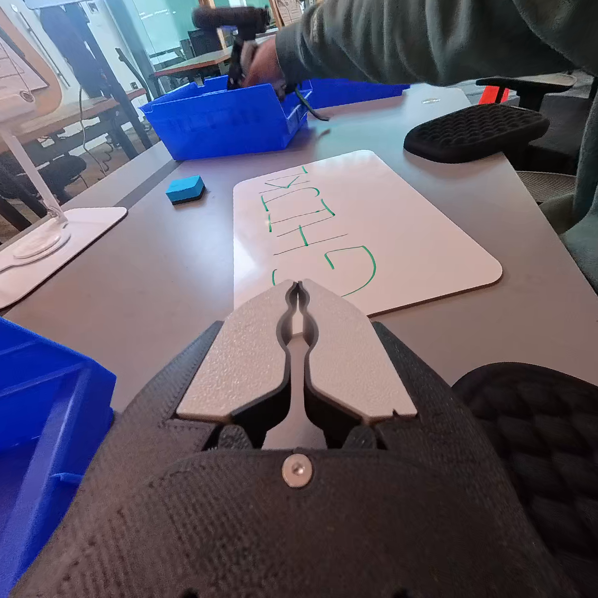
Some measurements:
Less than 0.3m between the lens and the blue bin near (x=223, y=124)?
no

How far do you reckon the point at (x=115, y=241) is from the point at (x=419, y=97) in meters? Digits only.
0.675

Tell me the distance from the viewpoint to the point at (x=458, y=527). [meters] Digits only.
0.043

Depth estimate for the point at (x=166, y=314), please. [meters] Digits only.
0.245

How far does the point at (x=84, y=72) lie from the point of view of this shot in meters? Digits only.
3.234

